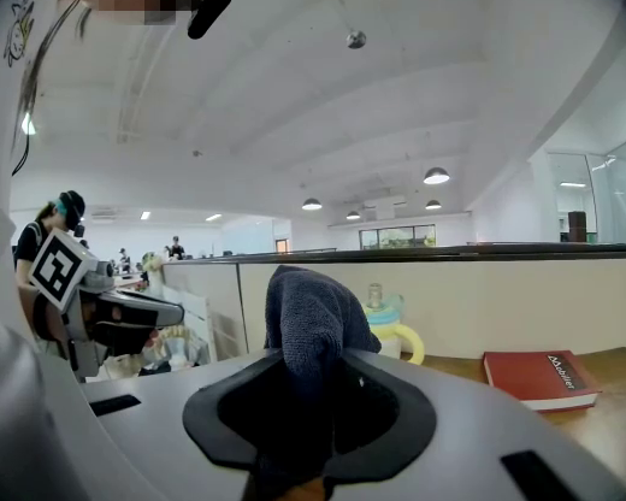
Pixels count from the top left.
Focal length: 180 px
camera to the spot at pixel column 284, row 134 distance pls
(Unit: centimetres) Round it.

About 349 centimetres

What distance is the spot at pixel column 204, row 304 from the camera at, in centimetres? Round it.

About 76 centimetres

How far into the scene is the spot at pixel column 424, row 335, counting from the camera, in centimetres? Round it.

About 40 centimetres

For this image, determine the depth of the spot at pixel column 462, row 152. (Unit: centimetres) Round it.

About 338 centimetres

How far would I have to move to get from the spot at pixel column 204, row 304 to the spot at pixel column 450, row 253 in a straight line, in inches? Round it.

About 38 inches

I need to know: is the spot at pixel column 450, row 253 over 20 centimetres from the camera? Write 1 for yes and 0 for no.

1

